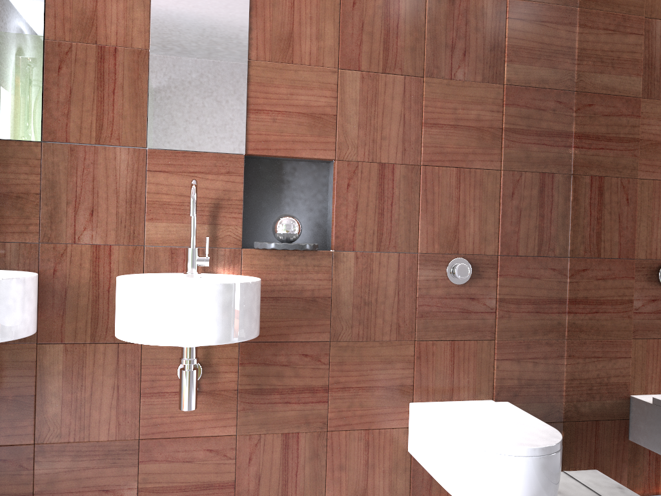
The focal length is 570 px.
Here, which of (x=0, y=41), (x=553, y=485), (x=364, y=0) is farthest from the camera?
(x=364, y=0)

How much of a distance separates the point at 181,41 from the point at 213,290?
883mm

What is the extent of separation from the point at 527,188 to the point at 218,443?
1443 mm

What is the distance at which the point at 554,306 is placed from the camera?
219 cm

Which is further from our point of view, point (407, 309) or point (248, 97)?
point (407, 309)

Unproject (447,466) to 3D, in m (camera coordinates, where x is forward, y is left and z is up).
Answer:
(1.75, -0.36, -0.67)

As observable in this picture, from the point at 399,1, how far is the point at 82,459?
1.88 metres

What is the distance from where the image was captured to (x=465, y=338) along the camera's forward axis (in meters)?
2.12

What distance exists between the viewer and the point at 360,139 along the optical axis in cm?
202

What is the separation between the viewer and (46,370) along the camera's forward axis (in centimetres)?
181

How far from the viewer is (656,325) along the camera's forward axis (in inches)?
69.6

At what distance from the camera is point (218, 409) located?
6.33 ft

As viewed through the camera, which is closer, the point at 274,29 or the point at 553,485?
the point at 553,485

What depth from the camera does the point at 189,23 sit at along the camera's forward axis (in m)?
1.88

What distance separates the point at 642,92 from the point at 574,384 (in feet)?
3.48

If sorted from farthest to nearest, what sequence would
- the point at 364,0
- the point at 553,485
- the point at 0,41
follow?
1. the point at 364,0
2. the point at 0,41
3. the point at 553,485

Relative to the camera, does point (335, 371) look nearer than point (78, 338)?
No

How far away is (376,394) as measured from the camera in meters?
2.05

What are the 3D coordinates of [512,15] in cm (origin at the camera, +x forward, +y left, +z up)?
(213, -67, 86)

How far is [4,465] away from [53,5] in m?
1.45

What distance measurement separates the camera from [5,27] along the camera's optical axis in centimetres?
176

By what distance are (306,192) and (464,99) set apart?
2.21 feet

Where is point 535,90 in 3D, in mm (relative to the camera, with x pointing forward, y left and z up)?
(2150, -770, 590)
